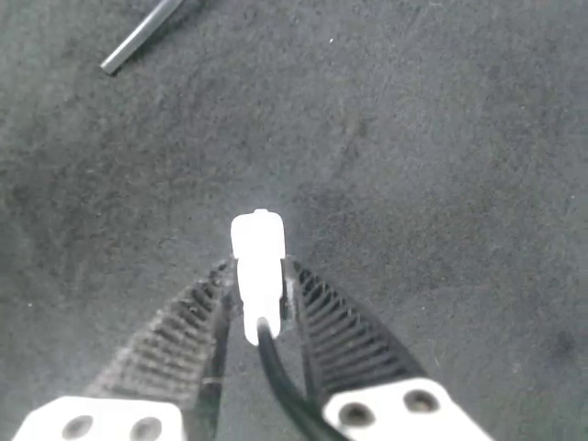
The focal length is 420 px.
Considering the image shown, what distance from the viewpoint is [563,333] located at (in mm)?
174

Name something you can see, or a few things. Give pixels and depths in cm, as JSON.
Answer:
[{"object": "small white plug", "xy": [256, 243], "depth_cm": 12.5}, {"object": "black cloth", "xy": [440, 138], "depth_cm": 15.3}]

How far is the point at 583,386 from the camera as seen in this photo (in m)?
0.180

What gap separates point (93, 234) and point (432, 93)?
0.426 ft

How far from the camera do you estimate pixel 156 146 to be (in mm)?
143

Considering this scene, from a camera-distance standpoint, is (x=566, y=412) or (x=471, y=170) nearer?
(x=471, y=170)

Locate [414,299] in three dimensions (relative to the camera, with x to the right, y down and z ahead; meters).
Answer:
(0.049, 0.033, 0.164)

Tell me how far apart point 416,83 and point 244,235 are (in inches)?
3.23

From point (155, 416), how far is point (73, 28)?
12.1cm

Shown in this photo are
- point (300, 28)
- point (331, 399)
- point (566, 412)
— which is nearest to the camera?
point (331, 399)

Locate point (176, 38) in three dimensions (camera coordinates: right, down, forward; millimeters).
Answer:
(-37, -58, 137)

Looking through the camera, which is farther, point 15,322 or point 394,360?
point 15,322

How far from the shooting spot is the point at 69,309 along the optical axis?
151mm

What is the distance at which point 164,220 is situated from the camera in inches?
5.82

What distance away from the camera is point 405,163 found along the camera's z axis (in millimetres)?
153

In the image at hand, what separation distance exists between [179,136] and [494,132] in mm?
114

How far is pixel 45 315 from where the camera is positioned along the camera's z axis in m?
0.150

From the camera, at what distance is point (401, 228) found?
0.158 m
